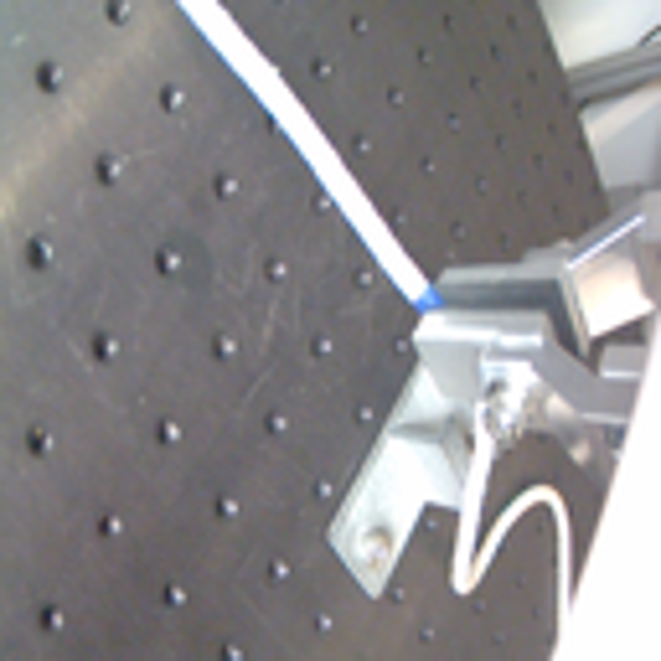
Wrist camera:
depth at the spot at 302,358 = 18 centimeters
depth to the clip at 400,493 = 20 centimeters
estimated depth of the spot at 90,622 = 13 centimeters
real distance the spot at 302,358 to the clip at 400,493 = 6 centimeters
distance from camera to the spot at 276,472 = 17 centimeters
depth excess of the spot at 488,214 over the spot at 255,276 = 7 centimeters
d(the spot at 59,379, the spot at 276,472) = 7 centimeters
